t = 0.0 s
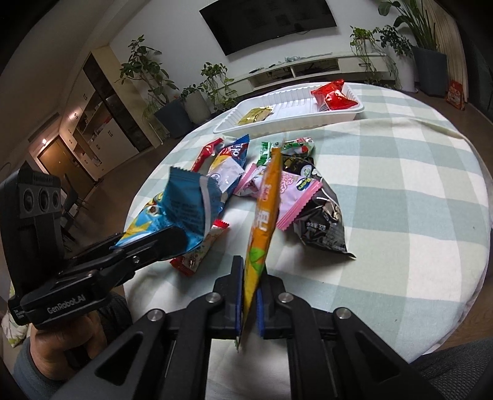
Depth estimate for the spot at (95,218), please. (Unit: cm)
219.0 centimeters

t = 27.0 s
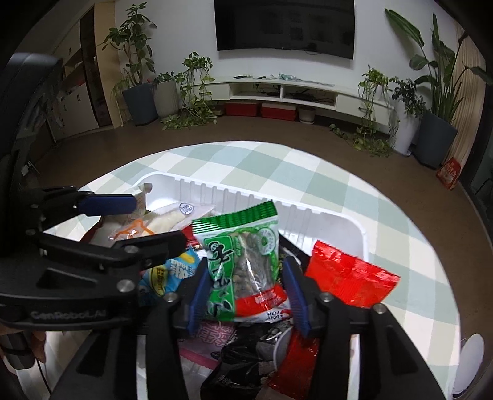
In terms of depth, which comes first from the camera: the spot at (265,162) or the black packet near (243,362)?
the black packet near (243,362)

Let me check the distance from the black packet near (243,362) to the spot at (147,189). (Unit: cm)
17.2 centimeters

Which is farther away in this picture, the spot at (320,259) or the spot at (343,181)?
the spot at (343,181)

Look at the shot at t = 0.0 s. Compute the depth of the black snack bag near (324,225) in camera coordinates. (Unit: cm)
12.0 centimeters

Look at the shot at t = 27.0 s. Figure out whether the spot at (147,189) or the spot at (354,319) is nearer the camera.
the spot at (354,319)

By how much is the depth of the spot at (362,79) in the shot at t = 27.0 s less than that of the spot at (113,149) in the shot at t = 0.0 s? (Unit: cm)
181.4 centimeters

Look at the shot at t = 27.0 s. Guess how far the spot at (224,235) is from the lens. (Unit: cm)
11.4 centimeters

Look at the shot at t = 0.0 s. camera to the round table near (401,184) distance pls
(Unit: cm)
14.2 centimeters

